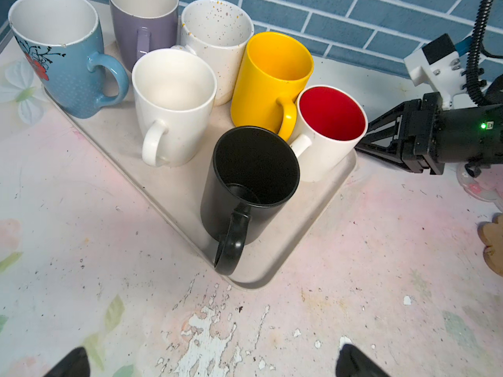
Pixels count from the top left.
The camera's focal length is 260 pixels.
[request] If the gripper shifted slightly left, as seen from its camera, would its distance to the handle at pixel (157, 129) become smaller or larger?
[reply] smaller
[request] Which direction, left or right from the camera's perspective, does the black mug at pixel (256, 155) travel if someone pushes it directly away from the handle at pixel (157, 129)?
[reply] right
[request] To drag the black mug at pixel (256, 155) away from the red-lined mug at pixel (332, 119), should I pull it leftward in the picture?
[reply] yes
